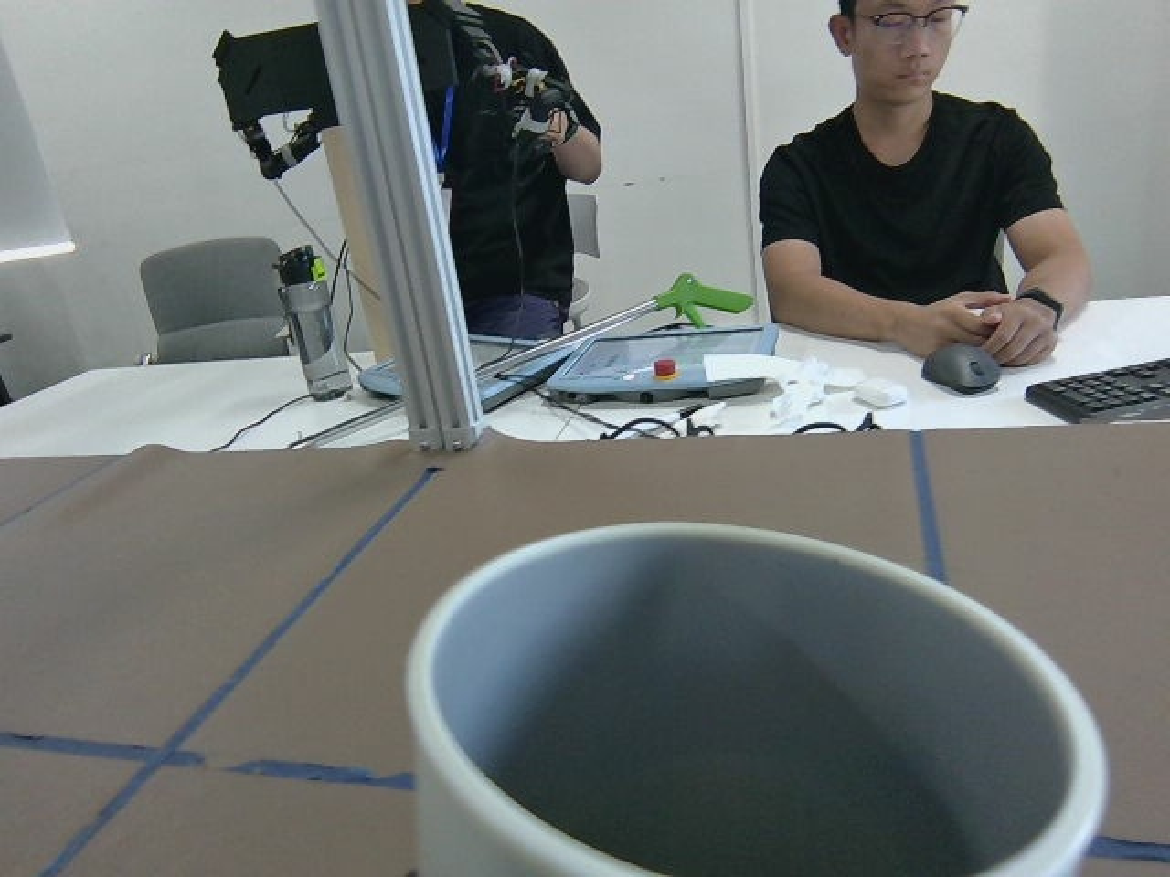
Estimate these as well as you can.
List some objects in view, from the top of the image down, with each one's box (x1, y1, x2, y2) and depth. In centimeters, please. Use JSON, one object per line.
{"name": "aluminum extrusion post", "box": [316, 0, 484, 449], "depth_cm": 63.3}
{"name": "clear water bottle", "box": [278, 245, 353, 400], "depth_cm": 126.9}
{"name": "green reacher grabber tool", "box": [653, 274, 753, 329], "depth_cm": 127.7}
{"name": "blue tablet device", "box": [547, 323, 779, 404], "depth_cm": 109.3}
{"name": "black computer mouse", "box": [921, 343, 1000, 395], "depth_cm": 99.2}
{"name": "black keyboard", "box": [1026, 358, 1170, 422], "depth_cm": 87.7}
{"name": "red emergency stop button", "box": [654, 358, 678, 380], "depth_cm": 109.1}

